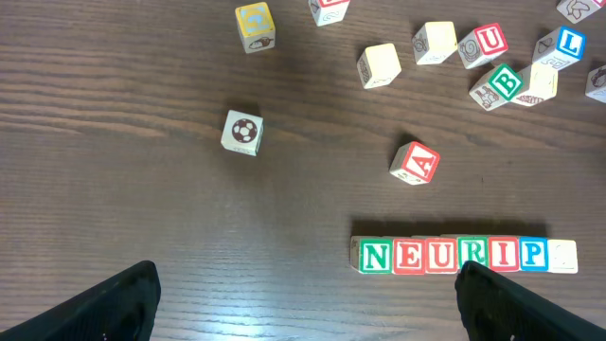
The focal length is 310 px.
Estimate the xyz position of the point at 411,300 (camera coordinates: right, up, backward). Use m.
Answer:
(0.101, -0.124, -0.292)

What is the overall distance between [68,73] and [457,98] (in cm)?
38.5

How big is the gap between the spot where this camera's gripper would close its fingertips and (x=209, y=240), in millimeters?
204

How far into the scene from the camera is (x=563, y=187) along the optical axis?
327mm

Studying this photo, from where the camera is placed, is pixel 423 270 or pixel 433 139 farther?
pixel 433 139

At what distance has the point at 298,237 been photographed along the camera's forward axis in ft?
0.94

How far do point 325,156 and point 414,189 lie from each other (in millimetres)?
95

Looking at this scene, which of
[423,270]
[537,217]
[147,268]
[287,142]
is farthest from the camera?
[537,217]

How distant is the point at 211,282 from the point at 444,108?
288mm

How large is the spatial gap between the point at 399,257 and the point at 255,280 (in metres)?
0.13

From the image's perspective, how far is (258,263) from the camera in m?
0.28

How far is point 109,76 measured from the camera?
0.941 feet

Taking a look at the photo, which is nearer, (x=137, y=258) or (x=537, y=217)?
(x=137, y=258)

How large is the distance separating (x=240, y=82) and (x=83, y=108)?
14.4 centimetres

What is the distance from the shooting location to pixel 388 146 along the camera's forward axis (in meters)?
0.31

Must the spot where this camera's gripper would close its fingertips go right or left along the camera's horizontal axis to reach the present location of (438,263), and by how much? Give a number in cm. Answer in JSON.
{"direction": "right", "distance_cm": 11.8}

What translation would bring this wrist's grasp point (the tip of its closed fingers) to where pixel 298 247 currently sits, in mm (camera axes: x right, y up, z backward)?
(-5, -37, -191)

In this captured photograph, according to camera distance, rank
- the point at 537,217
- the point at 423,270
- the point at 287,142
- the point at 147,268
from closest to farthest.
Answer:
the point at 147,268 < the point at 423,270 < the point at 287,142 < the point at 537,217

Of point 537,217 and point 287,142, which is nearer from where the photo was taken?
point 287,142

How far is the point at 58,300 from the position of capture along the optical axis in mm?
257

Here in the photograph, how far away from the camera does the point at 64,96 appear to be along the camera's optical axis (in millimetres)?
280

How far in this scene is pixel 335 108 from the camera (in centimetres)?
30.8

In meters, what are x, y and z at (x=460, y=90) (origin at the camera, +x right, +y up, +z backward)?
(0.166, 0.086, -0.328)

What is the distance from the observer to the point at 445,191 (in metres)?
0.31

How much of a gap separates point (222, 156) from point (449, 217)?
0.23 meters

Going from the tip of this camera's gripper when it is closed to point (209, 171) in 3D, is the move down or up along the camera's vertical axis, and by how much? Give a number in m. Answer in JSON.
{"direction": "up", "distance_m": 0.033}

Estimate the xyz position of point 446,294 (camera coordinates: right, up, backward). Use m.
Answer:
(0.137, -0.120, -0.297)
